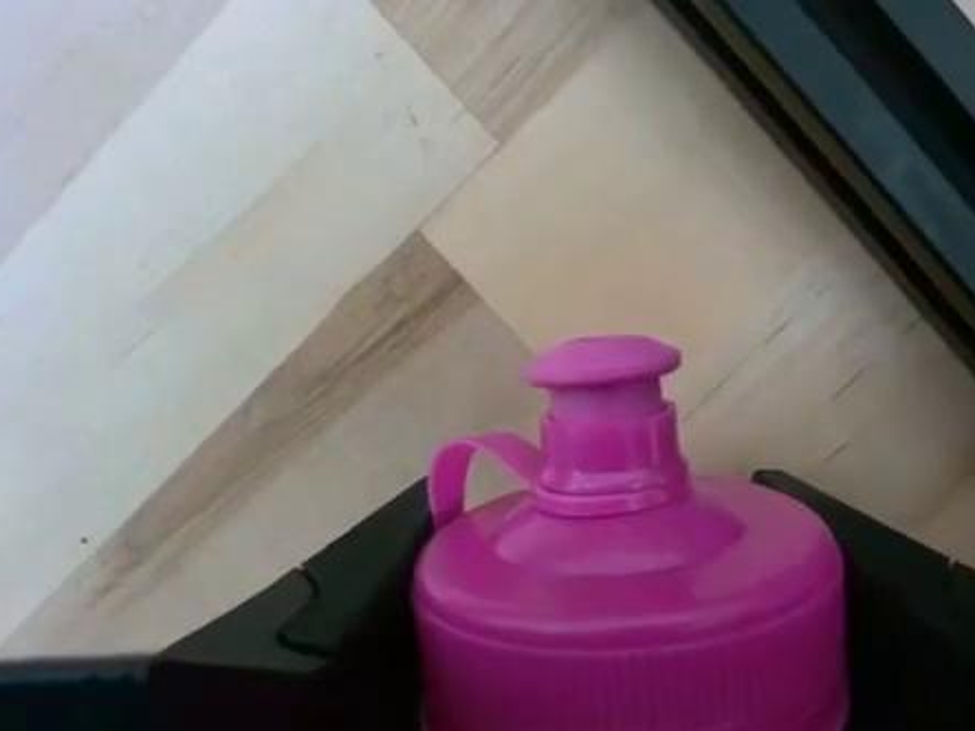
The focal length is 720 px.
<question>The pink bottle near [626, 617] is how far from the camera in millimeters?</question>
<answer>approximately 65 millimetres</answer>
